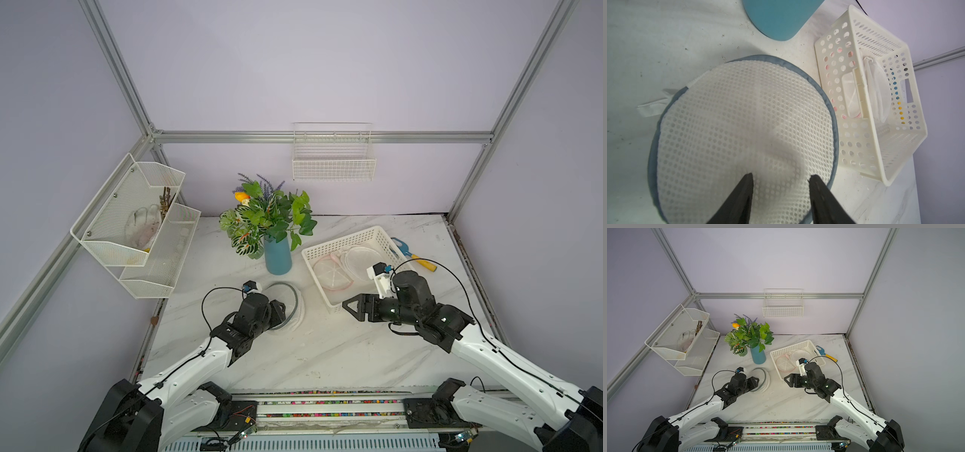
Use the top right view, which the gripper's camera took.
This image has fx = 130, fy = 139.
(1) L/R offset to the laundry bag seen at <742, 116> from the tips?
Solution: 33 millimeters left
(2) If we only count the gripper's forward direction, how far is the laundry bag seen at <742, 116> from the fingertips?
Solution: 27 millimeters
